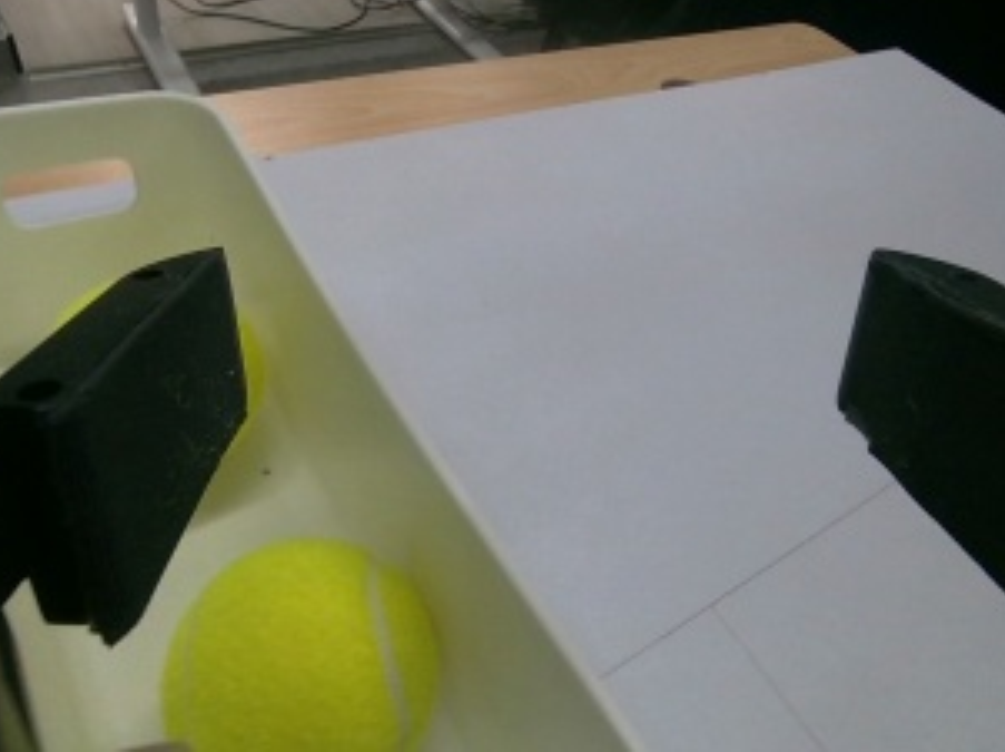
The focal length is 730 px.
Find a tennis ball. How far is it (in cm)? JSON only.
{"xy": [302, 650], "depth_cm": 16.4}
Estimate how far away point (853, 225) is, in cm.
44.6
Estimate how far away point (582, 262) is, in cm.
37.2
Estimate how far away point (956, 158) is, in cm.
54.5
